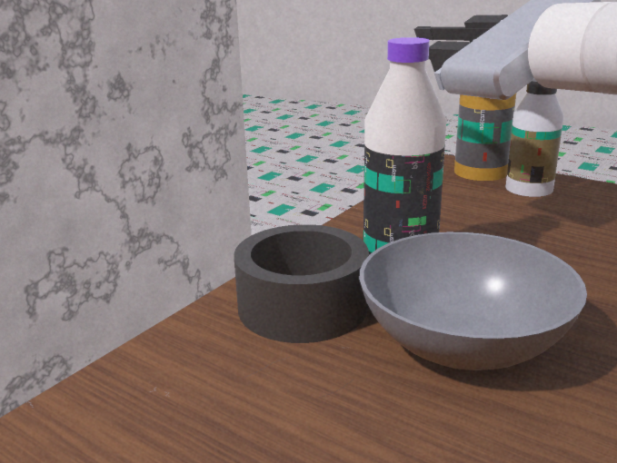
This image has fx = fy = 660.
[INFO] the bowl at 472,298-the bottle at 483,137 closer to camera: the bowl
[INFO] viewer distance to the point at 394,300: 49 centimeters
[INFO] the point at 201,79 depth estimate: 96 centimeters
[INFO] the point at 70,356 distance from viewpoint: 88 centimeters
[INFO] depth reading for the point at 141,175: 91 centimeters
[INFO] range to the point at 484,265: 51 centimeters
